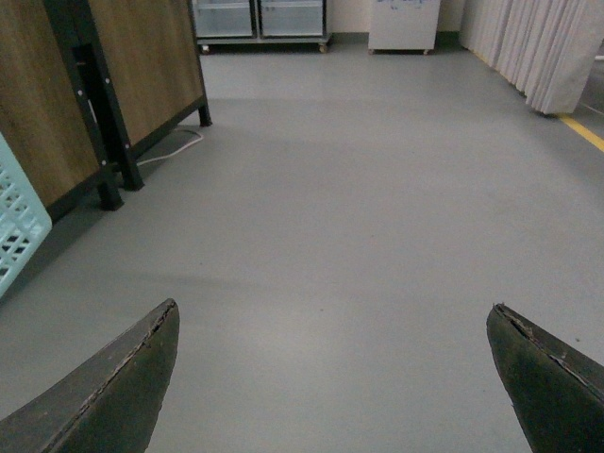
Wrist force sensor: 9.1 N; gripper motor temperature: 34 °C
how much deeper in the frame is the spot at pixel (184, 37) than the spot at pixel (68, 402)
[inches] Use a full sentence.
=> The distance from the camera to the spot at pixel (184, 37) exceeds that to the spot at pixel (68, 402) by 60.7 in.
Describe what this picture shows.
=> A wide, mostly empty grey floor seen between two dark gripper fingers, with wooden panels on black legs and a pale perforated object at the left, shelving and a white unit at the back, and a pale pleated curtain at the right.
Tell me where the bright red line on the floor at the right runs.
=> The line on the floor at the right is yellow, not red, and it runs along the right side past the pale curtain.
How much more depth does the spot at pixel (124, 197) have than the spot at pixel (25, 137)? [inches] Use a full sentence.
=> The depth offset of the spot at pixel (124, 197) relative to the spot at pixel (25, 137) is 15.1 in.
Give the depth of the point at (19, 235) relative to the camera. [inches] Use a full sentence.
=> The point at (19, 235) appears at a camera distance of 18.7 in.
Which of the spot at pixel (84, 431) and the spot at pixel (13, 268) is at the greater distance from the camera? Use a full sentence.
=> Between the spot at pixel (84, 431) and the spot at pixel (13, 268), the more distant from the lens is the spot at pixel (13, 268).
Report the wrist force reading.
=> 9.1 N
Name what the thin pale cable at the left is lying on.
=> The grey floor
